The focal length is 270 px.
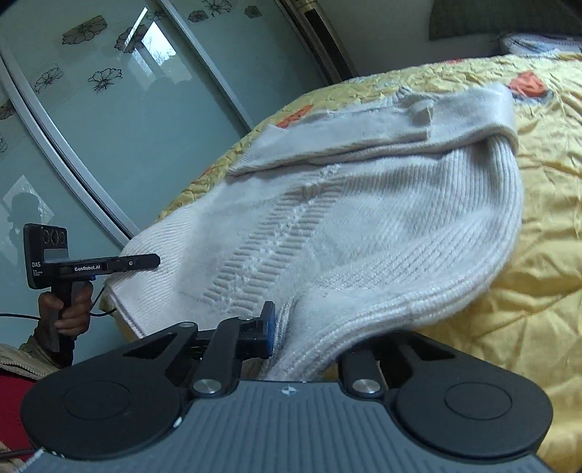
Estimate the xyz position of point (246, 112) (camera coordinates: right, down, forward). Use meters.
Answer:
(-0.190, -0.597, 1.112)

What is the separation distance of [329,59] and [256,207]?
4.267 ft

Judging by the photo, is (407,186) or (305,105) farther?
(305,105)

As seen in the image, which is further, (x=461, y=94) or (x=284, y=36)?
(x=284, y=36)

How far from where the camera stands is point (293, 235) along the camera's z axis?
27.2cm

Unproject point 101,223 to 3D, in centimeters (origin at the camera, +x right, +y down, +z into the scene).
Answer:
(-63.4, -7.0, 76.3)

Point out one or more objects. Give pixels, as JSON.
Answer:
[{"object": "quilt", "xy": [538, 254]}]

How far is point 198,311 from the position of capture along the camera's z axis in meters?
0.258

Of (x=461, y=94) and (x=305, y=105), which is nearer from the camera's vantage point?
(x=461, y=94)

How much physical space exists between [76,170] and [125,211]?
0.796ft

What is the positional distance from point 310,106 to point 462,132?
54.5 cm

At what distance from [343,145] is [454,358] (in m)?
0.314

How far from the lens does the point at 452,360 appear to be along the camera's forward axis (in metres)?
0.060

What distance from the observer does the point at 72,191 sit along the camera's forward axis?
68.1cm

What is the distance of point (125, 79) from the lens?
2.446 ft

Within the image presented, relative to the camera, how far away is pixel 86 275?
0.250m

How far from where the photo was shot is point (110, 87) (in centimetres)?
71.2

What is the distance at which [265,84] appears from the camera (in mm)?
1186
